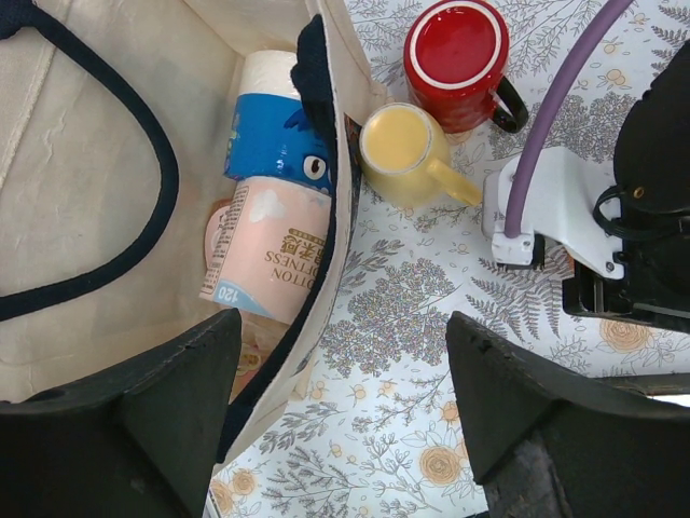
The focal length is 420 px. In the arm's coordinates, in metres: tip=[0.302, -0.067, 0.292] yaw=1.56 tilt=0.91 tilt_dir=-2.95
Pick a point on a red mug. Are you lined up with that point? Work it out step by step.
Red mug: at (456, 43)
Going straight down, the gripper lands at: (414, 288)
Offset right in the picture: about 0.040 m
Offset up in the picture: about 0.195 m
Picture right, in the arm's axes = (cos(yaw), sin(yaw)) = (cos(1.56), sin(1.56)) = (0.011, 1.000)
Picture up, in the arm's axes = (-sin(yaw), cos(yaw)) = (-1.000, 0.011)
Move = offset right * picture right + offset up * picture up = 0.040 * (0.011, 1.000) + 0.195 * (-1.000, 0.011) = (-0.195, 0.042) m
Target = tip + move = (0.302, -0.067) + (-0.195, 0.042) = (0.107, -0.025) m
Length of the move = sqrt((-0.195)^2 + 0.042^2) = 0.199 m
Lined up (within 0.02 m)? 0.199 >= 0.02, so no
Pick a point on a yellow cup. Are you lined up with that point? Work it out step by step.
Yellow cup: at (405, 150)
Going straight down, the gripper lands at: (414, 288)
Offset right in the picture: about 0.003 m
Offset up in the picture: about 0.108 m
Picture right, in the arm's axes = (cos(yaw), sin(yaw)) = (cos(1.56), sin(1.56)) = (0.011, 1.000)
Picture up, in the arm's axes = (-sin(yaw), cos(yaw)) = (-1.000, 0.011)
Move = offset right * picture right + offset up * picture up = 0.003 * (0.011, 1.000) + 0.108 * (-1.000, 0.011) = (-0.108, 0.004) m
Target = tip + move = (0.302, -0.067) + (-0.108, 0.004) = (0.194, -0.063) m
Length of the move = sqrt((-0.108)^2 + 0.004^2) = 0.108 m
Lined up (within 0.02 m)? 0.108 >= 0.02, so no
